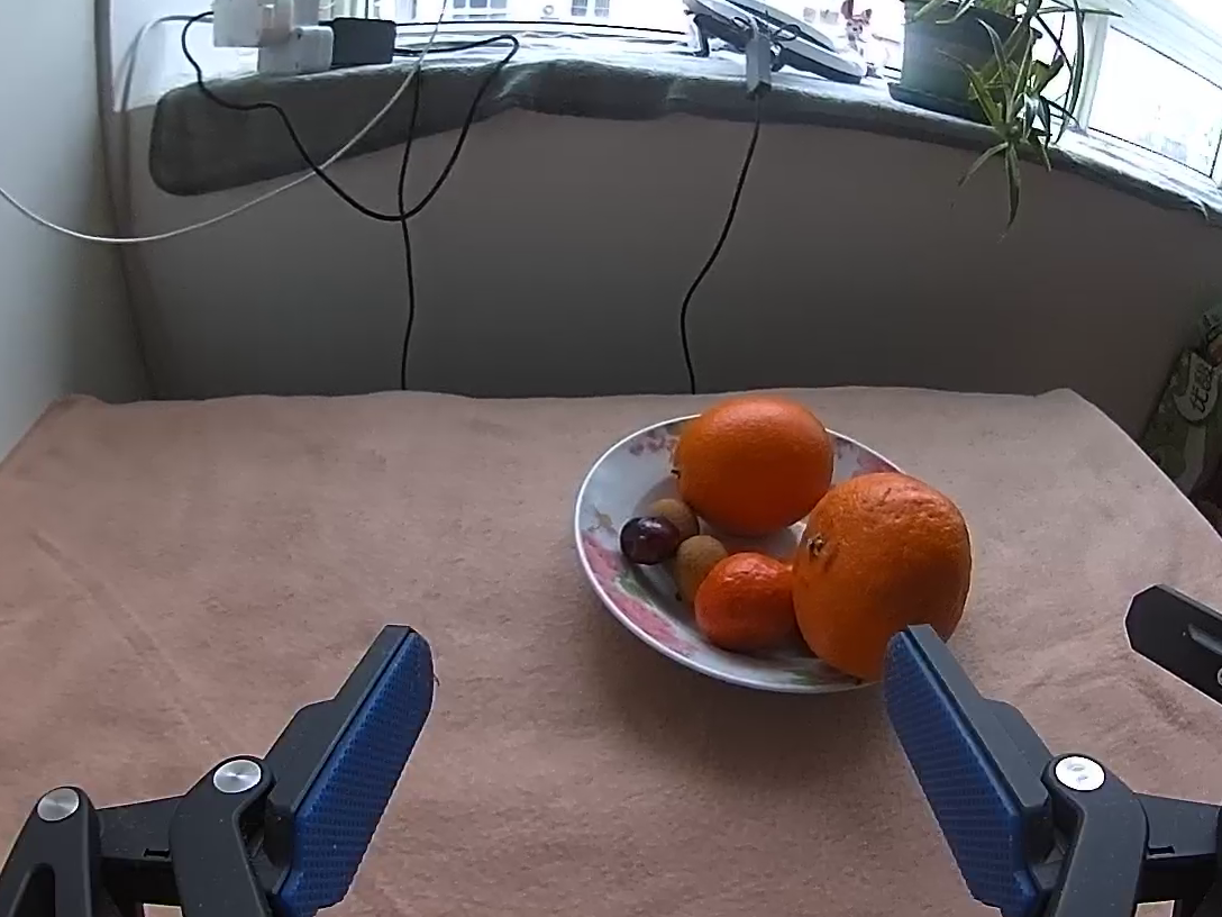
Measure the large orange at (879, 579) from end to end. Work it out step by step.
Actual span ~ 7.0 cm
Edges: (845, 672), (918, 479)
Span in the image = sqrt((918 - 845)**2 + (672 - 479)**2) = 206 px
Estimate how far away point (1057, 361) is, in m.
0.69
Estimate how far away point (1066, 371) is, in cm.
70.4
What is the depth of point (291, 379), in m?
0.53
